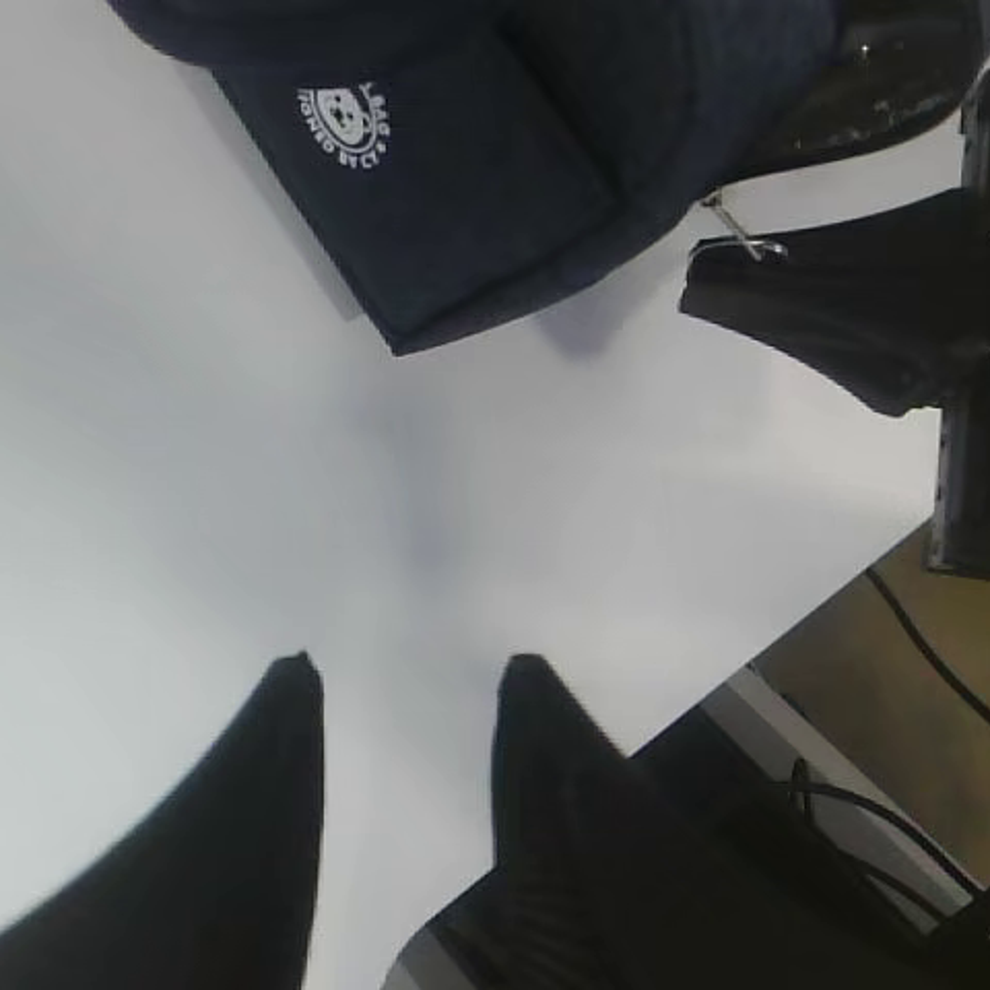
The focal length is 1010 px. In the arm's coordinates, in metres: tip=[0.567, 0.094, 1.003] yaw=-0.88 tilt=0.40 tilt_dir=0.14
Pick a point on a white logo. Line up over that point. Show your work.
White logo: at (347, 122)
Where the gripper would land: (254, 542)
Error right in the picture ≈ 0.019 m
Error up in the picture ≈ 0.125 m
Picture right, in the arm's axes = (cos(yaw), sin(yaw)) = (cos(-0.88), sin(-0.88)) = (0.637, -0.771)
Picture up, in the arm's axes = (-sin(yaw), cos(yaw)) = (0.771, 0.637)
Move = error right × picture right + error up × picture up = 0.019 × (0.637, -0.771) + 0.125 × (0.771, 0.637) = (0.108, 0.065) m
Goal = tip + move = (0.567, 0.094) + (0.108, 0.065) = (0.675, 0.159) m
Length of the move = √(0.108² + 0.065²) = 0.126 m
Lined up already (within 0.02 m)? 0.126 ≥ 0.02, so no
